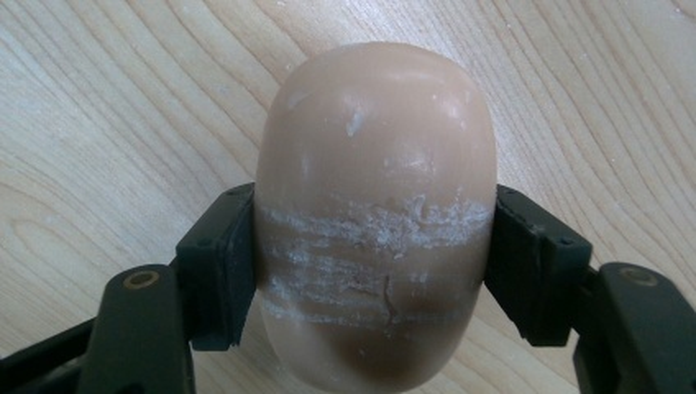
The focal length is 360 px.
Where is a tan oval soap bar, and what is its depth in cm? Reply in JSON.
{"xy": [375, 196], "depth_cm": 6.5}
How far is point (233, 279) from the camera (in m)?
0.069
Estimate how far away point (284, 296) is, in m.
0.075
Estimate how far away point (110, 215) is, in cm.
12.4
